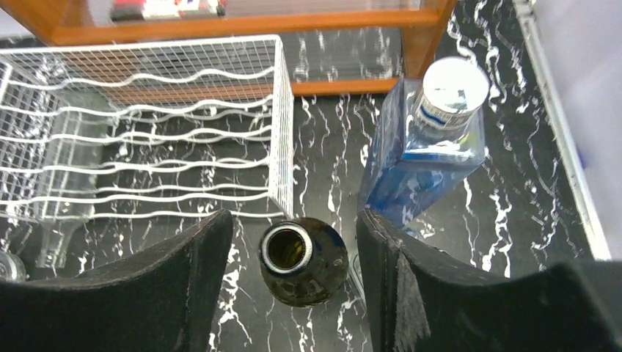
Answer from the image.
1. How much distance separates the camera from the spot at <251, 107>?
0.522 metres.
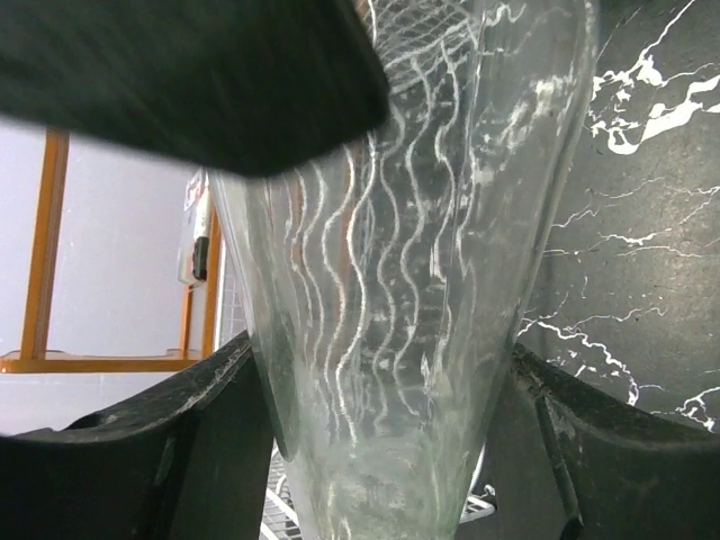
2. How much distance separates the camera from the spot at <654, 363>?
0.240 metres.
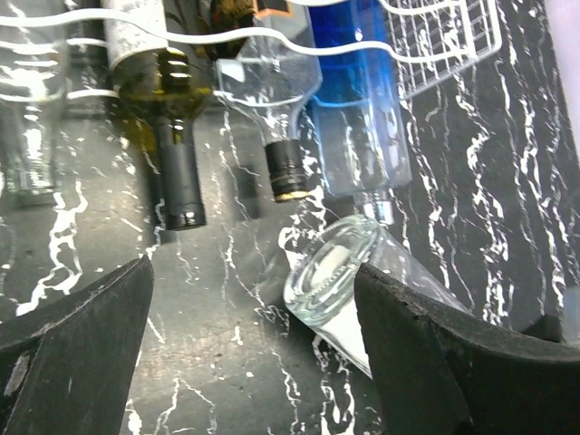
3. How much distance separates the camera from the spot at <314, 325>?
0.306 metres.
